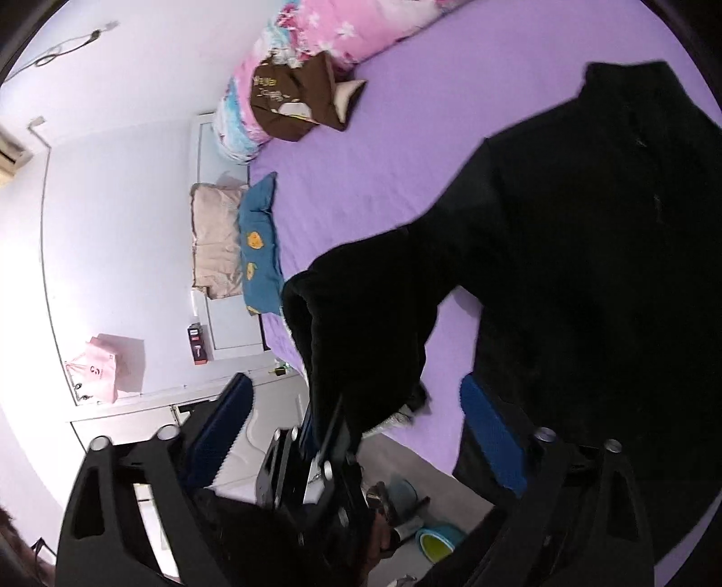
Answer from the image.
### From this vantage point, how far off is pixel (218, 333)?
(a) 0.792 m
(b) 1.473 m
(b)

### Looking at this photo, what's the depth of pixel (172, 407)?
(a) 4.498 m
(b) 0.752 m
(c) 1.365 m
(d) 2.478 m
(c)

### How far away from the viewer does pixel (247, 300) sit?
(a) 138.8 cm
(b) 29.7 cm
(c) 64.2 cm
(a)

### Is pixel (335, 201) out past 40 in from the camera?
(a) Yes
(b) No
(b)

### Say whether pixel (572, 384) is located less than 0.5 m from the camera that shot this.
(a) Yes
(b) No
(a)

